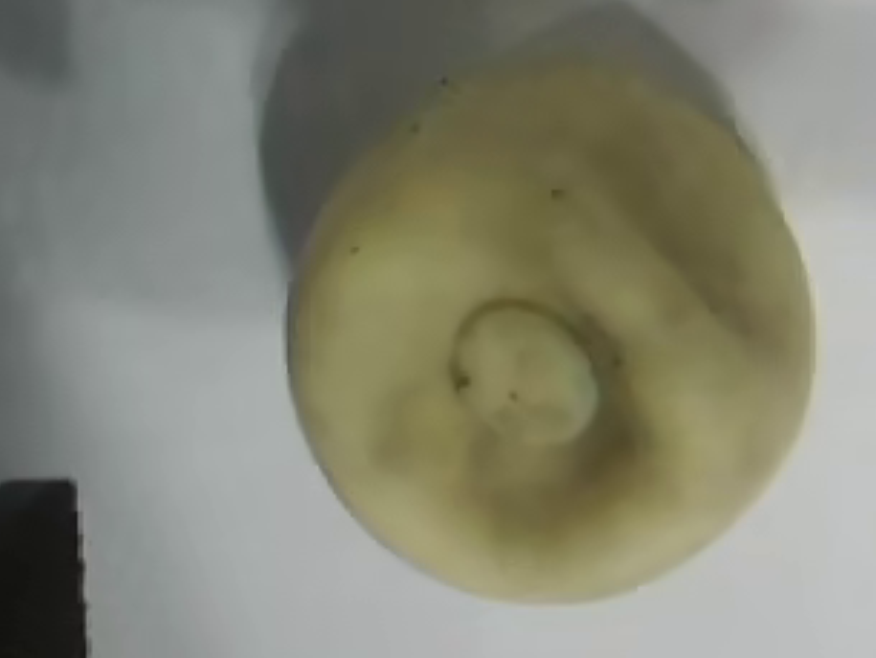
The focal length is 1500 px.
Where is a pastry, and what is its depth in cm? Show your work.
Position in the image: (552, 343)
Edge pixels: (362, 523), (744, 141)
Size in pixels = √((744 - 362)² + (523 - 141)²) = 540 px
True size ≈ 6.1 cm
Distance = focal length · true size / size in pixels = 1500 · 6.1 / 540 = 16.9 cm
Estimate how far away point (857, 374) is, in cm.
18.5
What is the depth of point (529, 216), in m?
0.156
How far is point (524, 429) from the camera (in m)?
0.163
